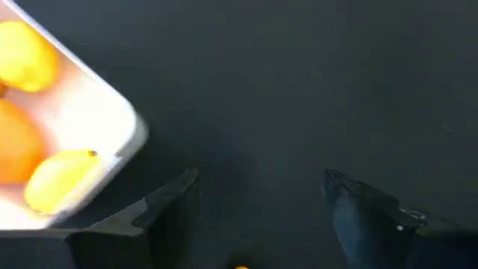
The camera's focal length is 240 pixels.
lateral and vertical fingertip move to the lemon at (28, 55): 20 centimeters to the left, then 5 centimeters up
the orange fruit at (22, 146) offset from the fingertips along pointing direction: 10 centimeters
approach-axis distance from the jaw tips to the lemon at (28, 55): 13 centimeters
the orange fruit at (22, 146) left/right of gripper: left
